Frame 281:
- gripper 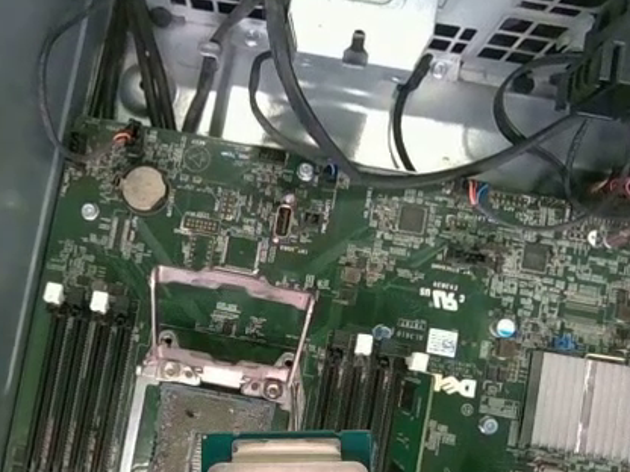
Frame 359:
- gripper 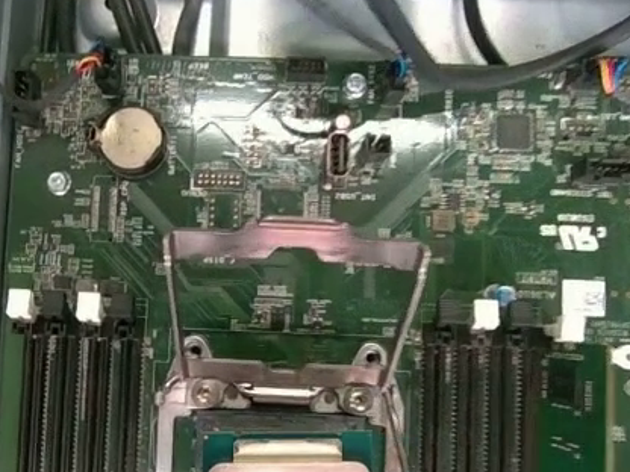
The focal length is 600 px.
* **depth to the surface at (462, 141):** 20.2 centimetres
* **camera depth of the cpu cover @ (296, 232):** 13.3 centimetres
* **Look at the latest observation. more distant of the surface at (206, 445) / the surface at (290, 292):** the surface at (290, 292)
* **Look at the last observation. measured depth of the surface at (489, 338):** 18.5 centimetres
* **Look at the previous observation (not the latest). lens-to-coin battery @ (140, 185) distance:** 26.9 centimetres
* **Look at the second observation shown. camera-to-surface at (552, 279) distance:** 19.7 centimetres
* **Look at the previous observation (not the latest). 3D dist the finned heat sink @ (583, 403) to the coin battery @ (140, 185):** 21.7 centimetres
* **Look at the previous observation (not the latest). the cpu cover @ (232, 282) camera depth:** 27.0 centimetres
